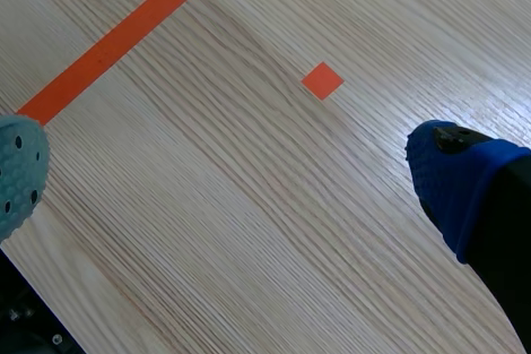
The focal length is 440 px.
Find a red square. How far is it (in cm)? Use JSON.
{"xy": [321, 80], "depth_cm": 28.3}
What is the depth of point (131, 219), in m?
0.261
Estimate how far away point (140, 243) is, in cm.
25.7
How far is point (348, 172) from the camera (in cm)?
26.7
